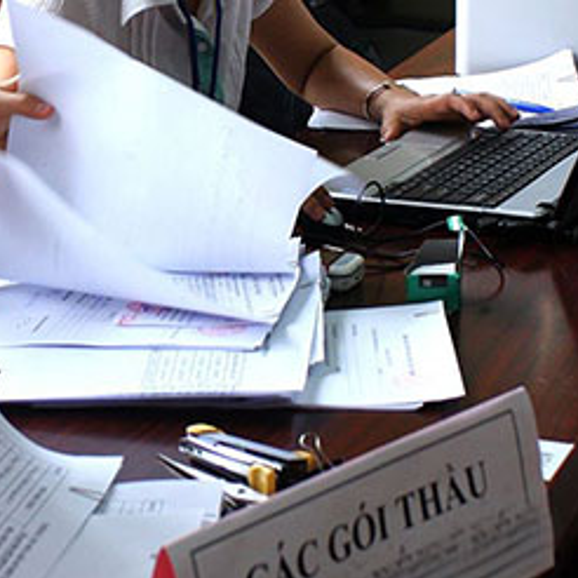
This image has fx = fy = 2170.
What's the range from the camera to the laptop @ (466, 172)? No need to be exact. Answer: 2.3 m
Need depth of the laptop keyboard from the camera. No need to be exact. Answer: 2.3 m
